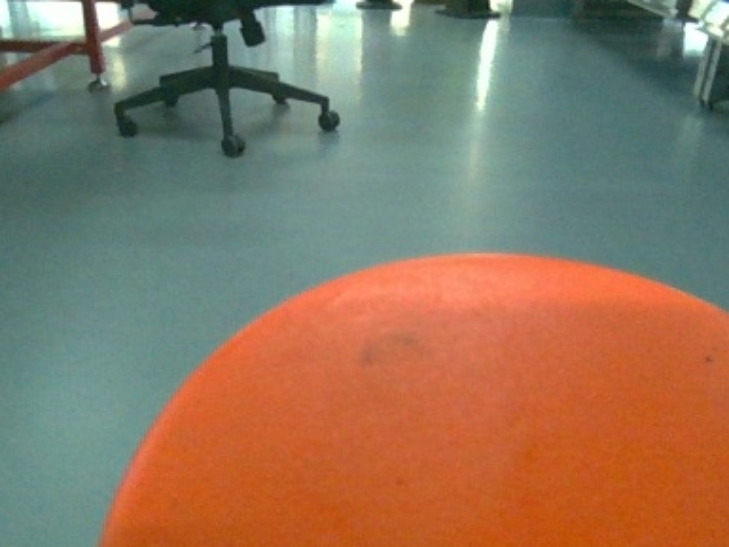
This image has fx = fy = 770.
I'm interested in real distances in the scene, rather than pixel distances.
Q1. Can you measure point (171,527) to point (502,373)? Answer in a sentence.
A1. The real-world distance between point (171,527) and point (502,373) is approximately 4.0 cm.

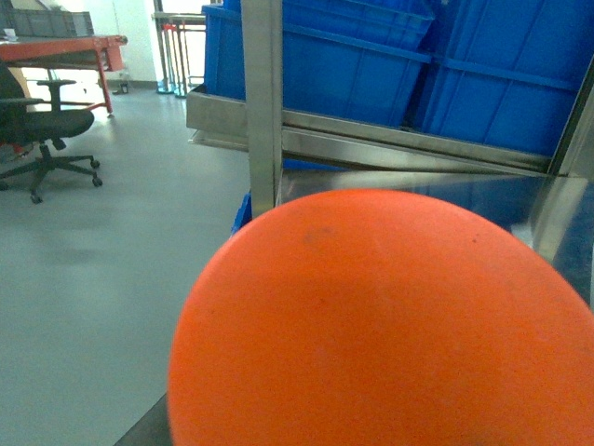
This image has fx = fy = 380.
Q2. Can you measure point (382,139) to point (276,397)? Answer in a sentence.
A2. The real-world distance between point (382,139) and point (276,397) is approximately 77.5 cm.

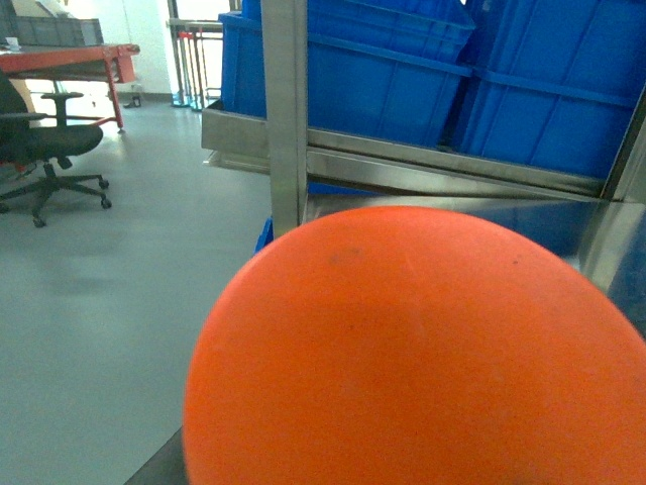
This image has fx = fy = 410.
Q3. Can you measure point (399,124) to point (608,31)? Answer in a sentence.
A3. The real-world distance between point (399,124) and point (608,31) is approximately 37.8 cm.

